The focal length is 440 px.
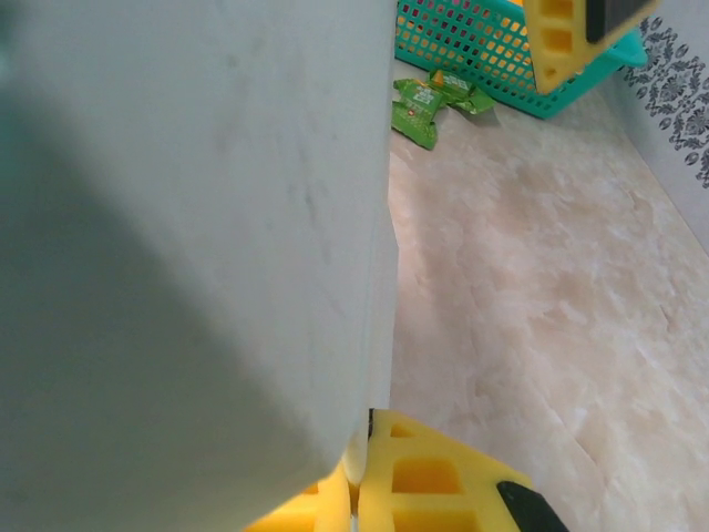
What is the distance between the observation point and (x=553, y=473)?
26.9cm

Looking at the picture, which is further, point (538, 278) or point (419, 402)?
point (538, 278)

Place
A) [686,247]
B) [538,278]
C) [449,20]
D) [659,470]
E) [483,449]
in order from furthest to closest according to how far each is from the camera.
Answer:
[686,247] > [449,20] > [538,278] > [659,470] > [483,449]

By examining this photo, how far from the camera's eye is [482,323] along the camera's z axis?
1.045 feet

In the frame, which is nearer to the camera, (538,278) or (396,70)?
(538,278)

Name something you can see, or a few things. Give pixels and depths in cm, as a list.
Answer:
- green packet [427, 100]: 42.6 cm
- basket [487, 55]: 45.7 cm

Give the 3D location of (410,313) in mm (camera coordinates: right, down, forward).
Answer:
(39, 29, 304)

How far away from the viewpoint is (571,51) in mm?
135

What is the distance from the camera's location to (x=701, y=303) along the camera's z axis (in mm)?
411

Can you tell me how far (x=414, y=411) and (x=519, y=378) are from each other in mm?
86

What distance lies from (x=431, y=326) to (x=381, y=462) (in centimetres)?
23.9

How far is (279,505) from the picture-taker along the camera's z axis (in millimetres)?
58

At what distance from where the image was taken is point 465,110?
1.506ft

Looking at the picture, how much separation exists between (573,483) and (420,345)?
4.97 inches

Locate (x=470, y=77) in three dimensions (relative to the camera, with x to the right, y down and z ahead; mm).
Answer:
(128, -215, 481)

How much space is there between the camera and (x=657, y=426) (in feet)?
1.029

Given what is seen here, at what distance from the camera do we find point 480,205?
39.2cm

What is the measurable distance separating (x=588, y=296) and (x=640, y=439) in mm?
117
